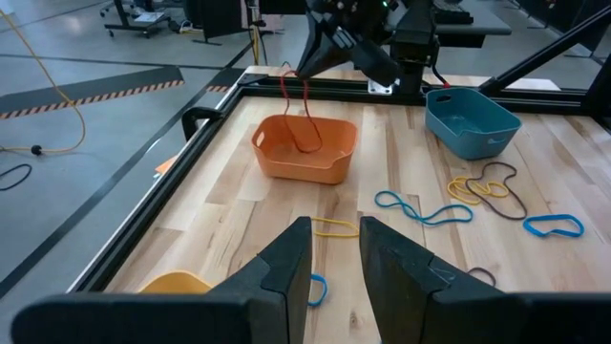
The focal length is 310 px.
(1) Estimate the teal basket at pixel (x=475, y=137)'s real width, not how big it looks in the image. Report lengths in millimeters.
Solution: I'd say 162 millimeters.
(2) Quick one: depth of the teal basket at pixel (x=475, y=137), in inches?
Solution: Around 18.6 inches.
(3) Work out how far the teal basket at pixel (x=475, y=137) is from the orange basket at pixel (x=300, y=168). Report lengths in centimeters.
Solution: Close to 27.4 centimeters.
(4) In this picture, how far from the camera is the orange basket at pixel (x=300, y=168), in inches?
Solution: About 17.8 inches from the camera.
